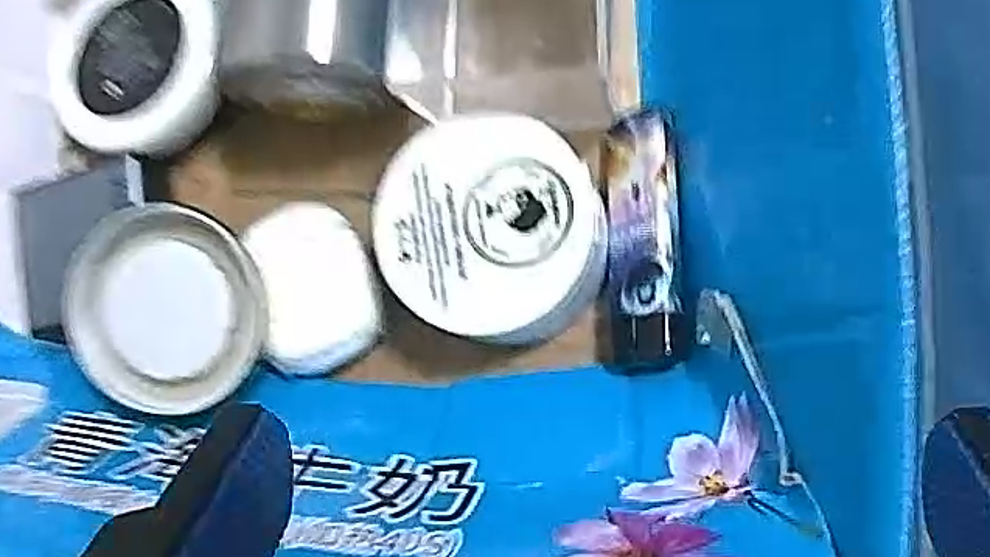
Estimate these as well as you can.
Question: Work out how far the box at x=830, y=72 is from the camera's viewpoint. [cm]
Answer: Around 24 cm.

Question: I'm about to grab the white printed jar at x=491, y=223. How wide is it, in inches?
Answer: Around 3 in.

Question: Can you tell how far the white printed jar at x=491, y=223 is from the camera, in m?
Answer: Around 0.31 m.

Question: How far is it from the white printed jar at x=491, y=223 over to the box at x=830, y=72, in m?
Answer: Around 0.12 m.

